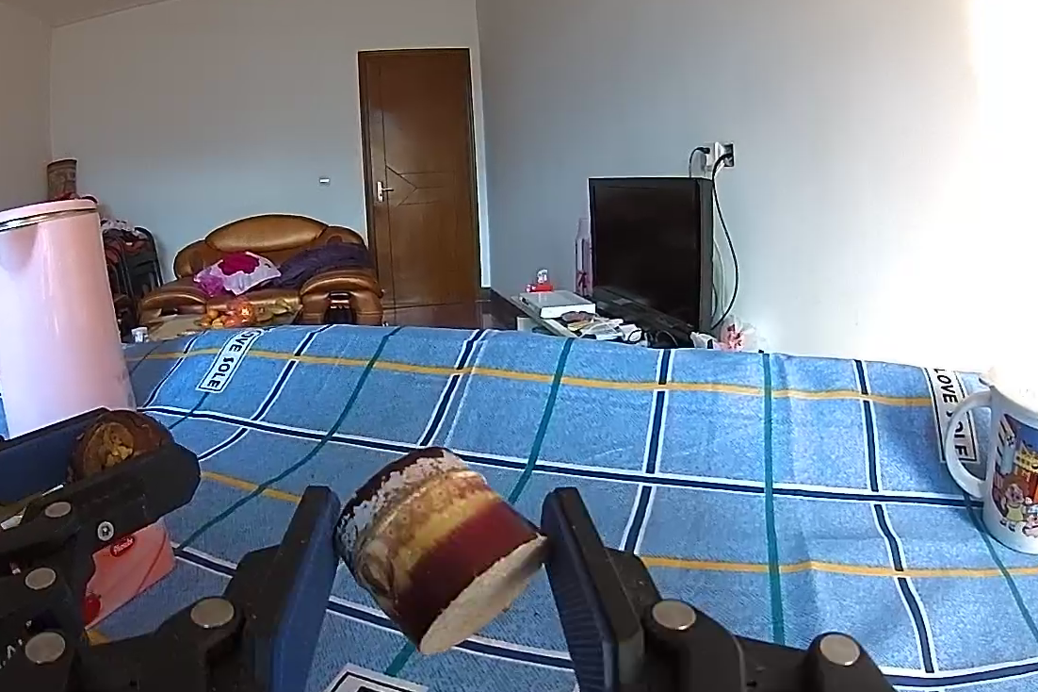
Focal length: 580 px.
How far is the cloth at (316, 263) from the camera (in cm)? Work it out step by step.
True size ≈ 59.6 cm
Opposite edges: (279, 274), (366, 250)
Size in pixels = √((366 − 279)² + (274 − 250)²) = 90 px
Distance = focal length × true size / size in pixels = 580 × 59.6 / 90 = 384.1 cm
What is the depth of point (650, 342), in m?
1.689
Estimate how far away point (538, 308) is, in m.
2.243
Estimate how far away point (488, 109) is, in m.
4.147
